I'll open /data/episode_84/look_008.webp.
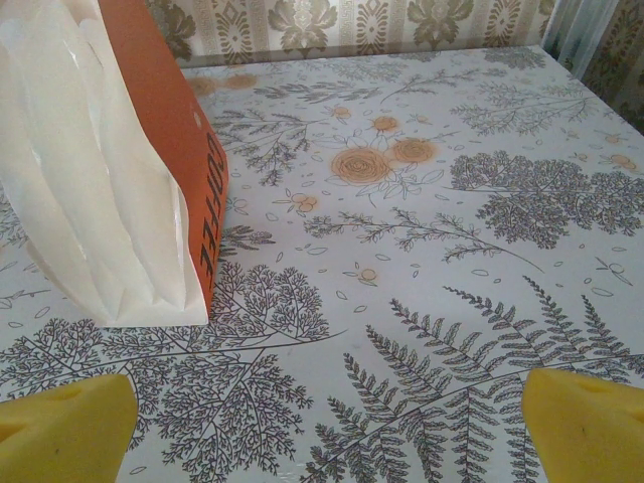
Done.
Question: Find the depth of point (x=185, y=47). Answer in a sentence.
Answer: In camera coordinates, point (x=185, y=47) has a depth of 400 mm.

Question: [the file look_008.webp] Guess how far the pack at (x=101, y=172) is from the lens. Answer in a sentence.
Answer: In camera coordinates, the pack at (x=101, y=172) has a depth of 151 mm.

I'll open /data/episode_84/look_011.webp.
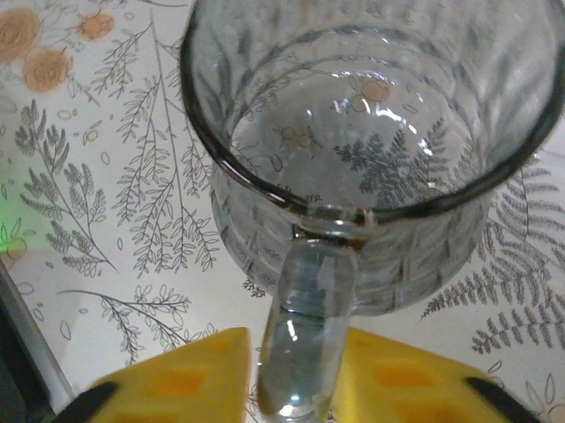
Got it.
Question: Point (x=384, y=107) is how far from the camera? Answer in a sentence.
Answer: The range from the camera to point (x=384, y=107) is 168 mm.

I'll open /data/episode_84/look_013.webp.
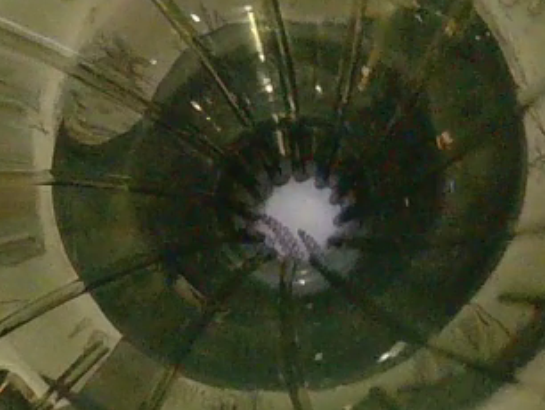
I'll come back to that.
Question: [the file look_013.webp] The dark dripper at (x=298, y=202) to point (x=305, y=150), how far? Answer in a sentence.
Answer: From the dark dripper at (x=298, y=202) to point (x=305, y=150) it is 11 mm.

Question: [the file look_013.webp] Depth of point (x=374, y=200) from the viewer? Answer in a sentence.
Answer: The camera is separated from point (x=374, y=200) by 152 mm.

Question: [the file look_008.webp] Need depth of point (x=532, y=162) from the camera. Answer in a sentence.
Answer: Point (x=532, y=162) sits 269 mm from the camera.

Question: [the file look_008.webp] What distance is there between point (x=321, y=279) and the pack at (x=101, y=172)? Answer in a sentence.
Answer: A string stretched from point (x=321, y=279) to the pack at (x=101, y=172) would measure 112 mm.

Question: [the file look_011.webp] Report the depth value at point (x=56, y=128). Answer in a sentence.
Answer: Seen from the camera, point (x=56, y=128) lies at a depth of 187 mm.

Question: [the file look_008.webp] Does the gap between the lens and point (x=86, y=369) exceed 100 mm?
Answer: yes

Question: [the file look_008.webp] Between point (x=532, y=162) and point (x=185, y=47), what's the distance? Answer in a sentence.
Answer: Going straight from point (x=532, y=162) to point (x=185, y=47) covers 347 mm.

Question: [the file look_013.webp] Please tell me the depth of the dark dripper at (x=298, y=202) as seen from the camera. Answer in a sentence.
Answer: The distance between the lens and the dark dripper at (x=298, y=202) is 158 mm.

